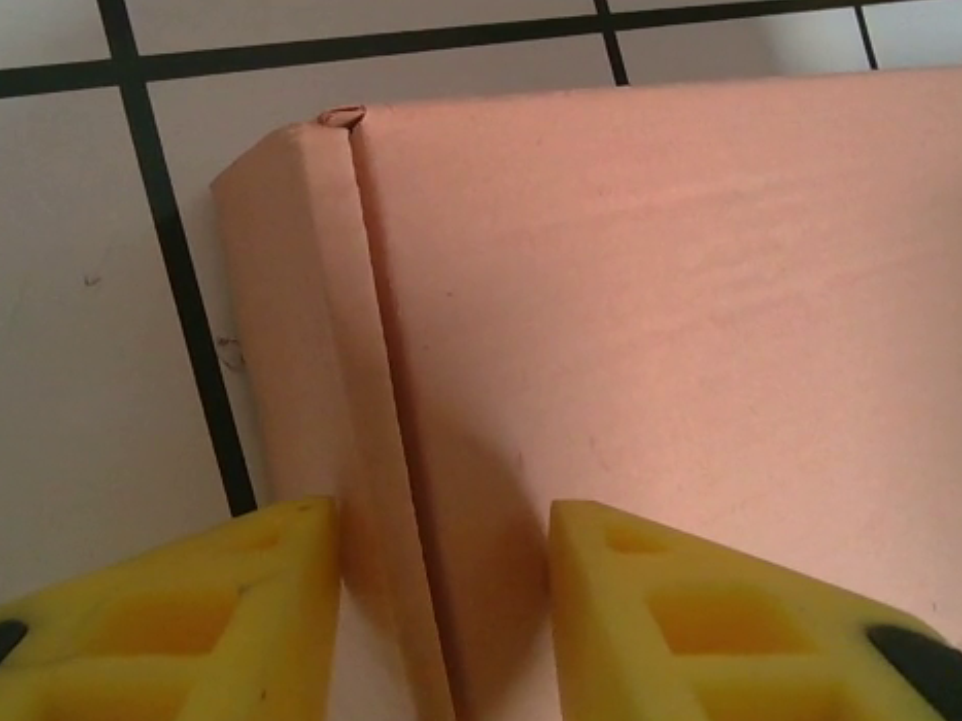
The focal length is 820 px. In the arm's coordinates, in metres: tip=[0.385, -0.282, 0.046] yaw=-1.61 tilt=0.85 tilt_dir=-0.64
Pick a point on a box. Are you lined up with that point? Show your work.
Box: at (738, 314)
Spot straight below the gripper: (443, 538)
Error right in the image ≈ 0.045 m
Error up in the image ≈ 0.028 m
Image right, in the arm's axes = (cos(yaw), sin(yaw)) = (cos(-1.61), sin(-1.61)) = (-0.039, -0.999)
Image up, in the arm's axes = (-sin(yaw), cos(yaw)) = (0.999, -0.039)
Move = error right × image right + error up × image up = 0.045 × (-0.039, -0.999) + 0.028 × (0.999, -0.039) = (0.026, -0.046) m
Goal = tip + move = (0.385, -0.282) + (0.026, -0.046) = (0.411, -0.328) m
Length of the move = √(0.026² + (-0.046)²) = 0.053 m
Lined up (within 0.02 m)? 0.053 ≥ 0.02, so no
